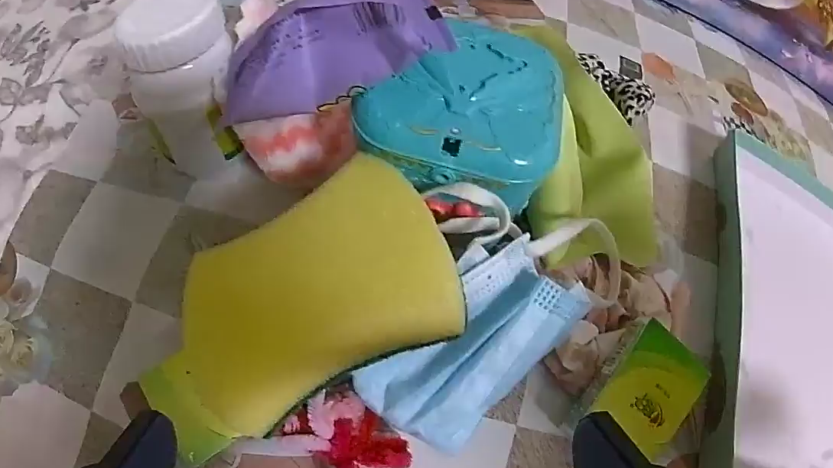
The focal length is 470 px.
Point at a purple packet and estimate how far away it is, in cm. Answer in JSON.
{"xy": [358, 33], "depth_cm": 15.0}
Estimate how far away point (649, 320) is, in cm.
18.1
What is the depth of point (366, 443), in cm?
18.4
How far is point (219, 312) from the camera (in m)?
0.16
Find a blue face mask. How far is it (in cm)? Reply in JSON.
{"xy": [434, 391], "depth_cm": 18.2}
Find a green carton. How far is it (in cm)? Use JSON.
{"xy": [651, 381], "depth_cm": 17.6}
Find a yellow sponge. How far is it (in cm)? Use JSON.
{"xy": [349, 277], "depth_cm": 15.0}
